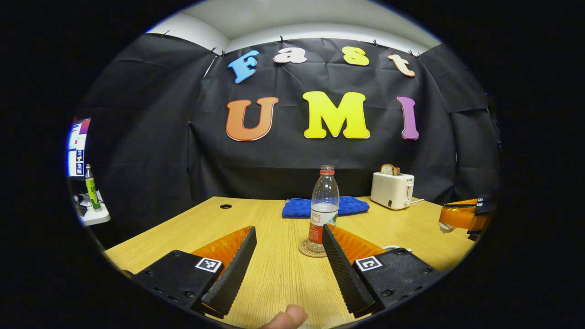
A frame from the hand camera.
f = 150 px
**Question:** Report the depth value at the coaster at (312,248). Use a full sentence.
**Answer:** Seen from the camera, the coaster at (312,248) lies at a depth of 26.8 cm.

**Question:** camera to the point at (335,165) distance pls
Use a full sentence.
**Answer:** The distance between the lens and the point at (335,165) is 64.1 cm.

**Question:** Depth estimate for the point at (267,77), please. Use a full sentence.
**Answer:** The distance from the camera to the point at (267,77) comes out to 71.0 cm.

